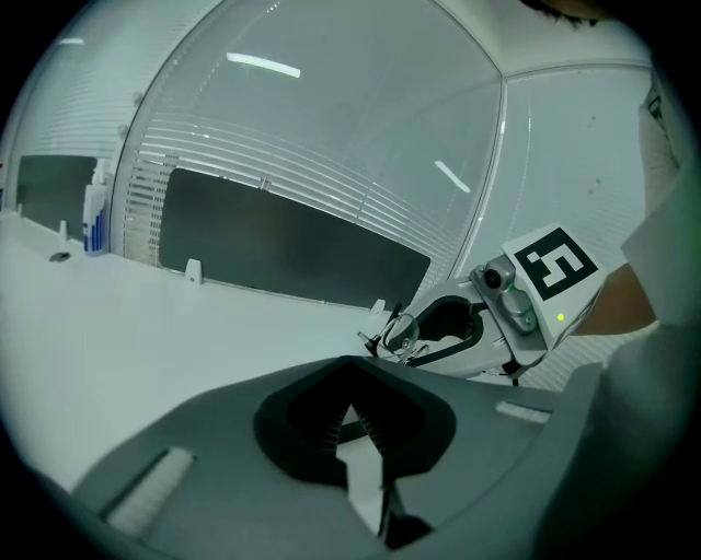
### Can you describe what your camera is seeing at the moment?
I'm looking over a white table beside glass partitions with blinds and dark panels along the back edge. A black-tipped gripper is in the foreground, and a second gripper device with a black-and-white square marker is on the right, next to a person's arm. A white and blue bottle or tube stands at the far left of the table.

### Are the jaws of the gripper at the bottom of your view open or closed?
Slightly open

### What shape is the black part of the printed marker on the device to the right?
Square

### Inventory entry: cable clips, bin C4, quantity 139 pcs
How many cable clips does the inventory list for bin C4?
The inventory lists 139 pcs of cable clips in bin C4.

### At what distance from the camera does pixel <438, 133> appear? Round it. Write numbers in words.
seventeen inches

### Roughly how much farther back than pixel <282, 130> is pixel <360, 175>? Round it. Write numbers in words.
five inches

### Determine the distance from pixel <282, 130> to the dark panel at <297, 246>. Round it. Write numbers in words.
twelve inches

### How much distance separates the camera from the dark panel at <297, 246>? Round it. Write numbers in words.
fifteen inches

